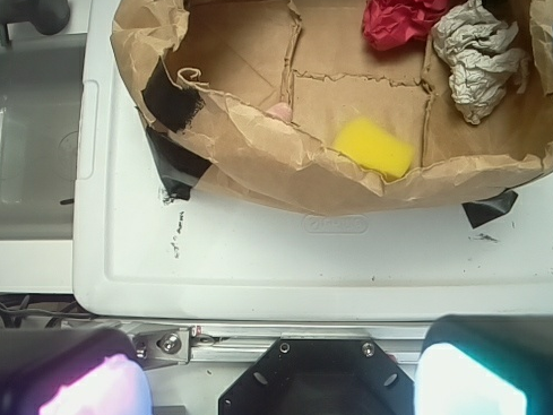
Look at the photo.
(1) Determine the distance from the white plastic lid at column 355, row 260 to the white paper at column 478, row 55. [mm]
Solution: 168mm
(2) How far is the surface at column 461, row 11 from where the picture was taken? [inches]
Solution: 10.1in
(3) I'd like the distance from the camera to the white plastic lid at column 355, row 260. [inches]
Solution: 11.0in
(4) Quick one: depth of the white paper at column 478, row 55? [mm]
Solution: 256mm
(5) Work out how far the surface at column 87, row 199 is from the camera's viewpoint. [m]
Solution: 0.290m
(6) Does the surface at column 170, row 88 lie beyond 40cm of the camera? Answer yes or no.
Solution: no
